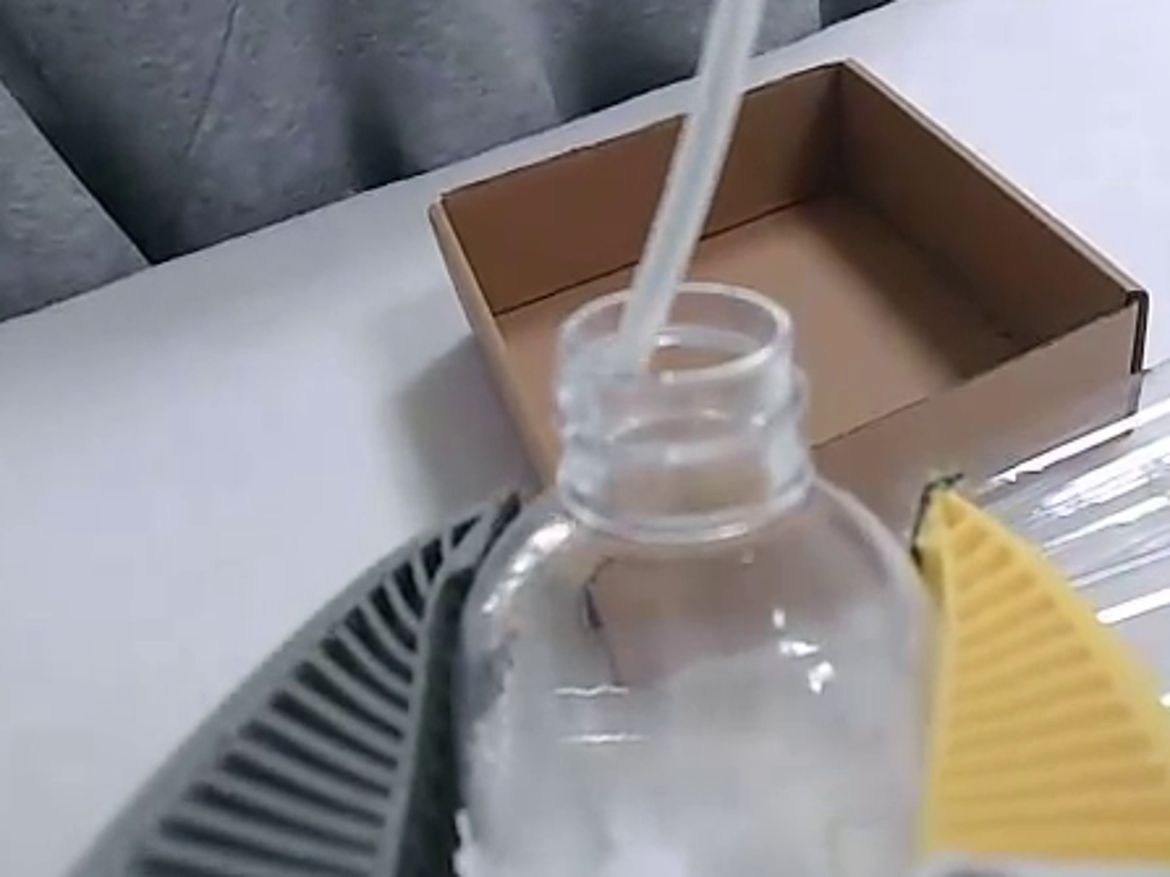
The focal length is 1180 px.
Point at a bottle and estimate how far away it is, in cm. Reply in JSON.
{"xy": [700, 626], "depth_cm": 9.9}
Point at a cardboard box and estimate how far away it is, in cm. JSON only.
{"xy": [956, 312], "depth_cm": 37.9}
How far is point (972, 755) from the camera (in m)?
0.09
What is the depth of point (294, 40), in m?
0.44
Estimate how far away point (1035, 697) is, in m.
0.09
